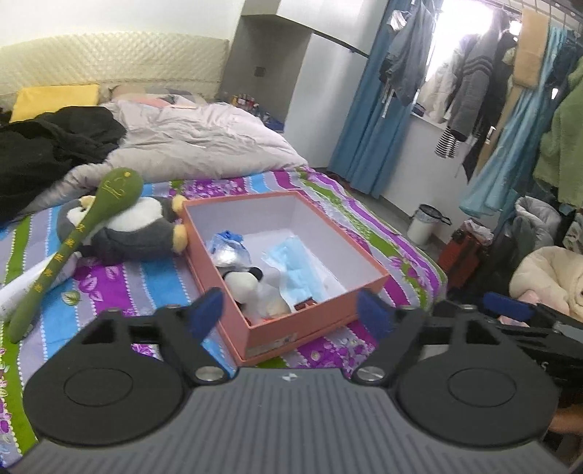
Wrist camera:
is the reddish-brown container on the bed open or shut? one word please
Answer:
open
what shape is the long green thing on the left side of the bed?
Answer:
it's long and thin with a rounded, wider end, a bit like a spoon.
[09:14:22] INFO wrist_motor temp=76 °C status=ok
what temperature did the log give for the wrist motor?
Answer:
the log gave the wrist motor temperature as 76 °c.
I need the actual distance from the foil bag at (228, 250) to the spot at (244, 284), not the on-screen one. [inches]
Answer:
approximately 2.6 in
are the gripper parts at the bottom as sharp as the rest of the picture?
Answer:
no, parts of the gripper look blurry while the bed behind is clearer.
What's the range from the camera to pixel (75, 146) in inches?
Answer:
approximately 23.0 in
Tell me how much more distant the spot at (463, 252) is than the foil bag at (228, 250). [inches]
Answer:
approximately 40.6 in
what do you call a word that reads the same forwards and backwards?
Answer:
it's called a palindrome.
